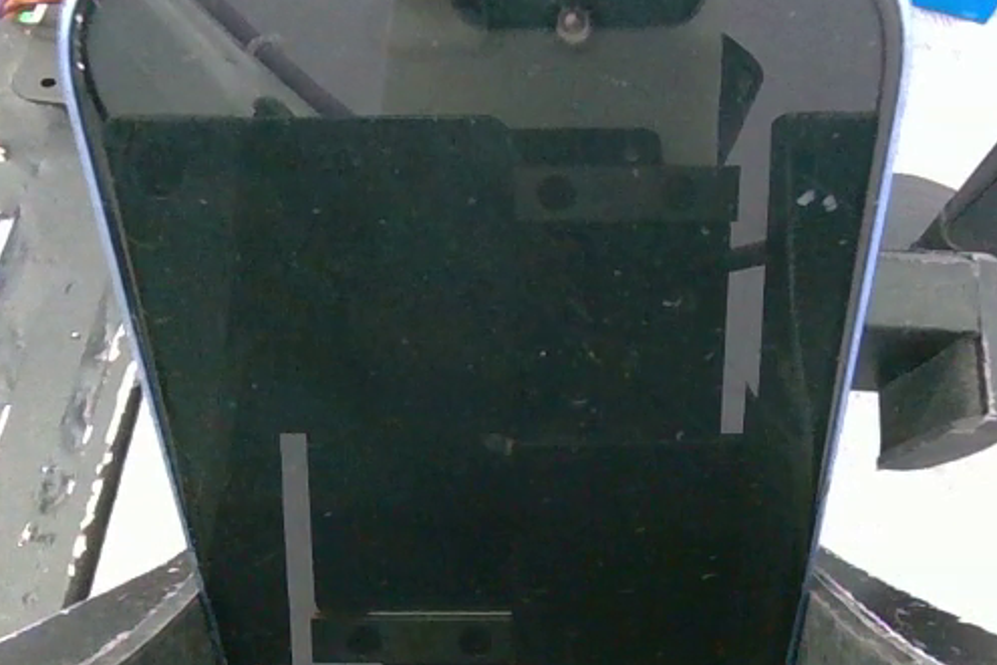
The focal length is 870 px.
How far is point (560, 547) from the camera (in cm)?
9.3
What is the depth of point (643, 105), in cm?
7.3
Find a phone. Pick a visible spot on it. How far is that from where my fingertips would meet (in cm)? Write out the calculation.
Where the fingertips would meet: at (508, 514), depth ≈ 15.0 cm
Phone: at (488, 162), depth ≈ 7.5 cm
Forward = object depth - fingertip depth = 7.5 - 15.0 = -7.5 cm
Right of the fingertips ≈ -0.1 cm
Down from the fingertips ≈ -3.8 cm
Distance = √(forward² + right² + down²) = √((-7.5)² + (-0.1)² + (-3.8)²) = 8.4 cm
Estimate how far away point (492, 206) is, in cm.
7.6
